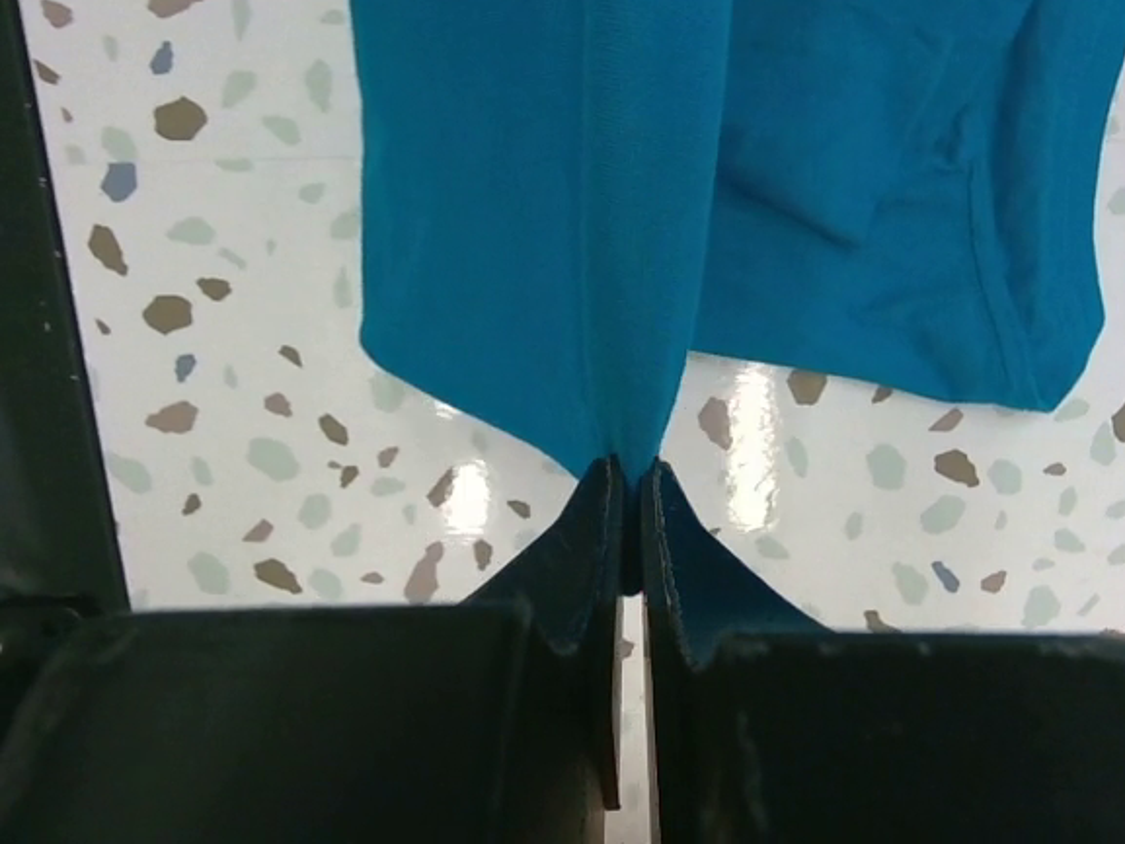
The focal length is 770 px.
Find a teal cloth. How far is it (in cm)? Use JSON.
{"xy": [794, 137], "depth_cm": 26.8}
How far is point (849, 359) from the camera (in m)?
0.29
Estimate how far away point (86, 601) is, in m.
0.31
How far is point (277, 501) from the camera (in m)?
0.30
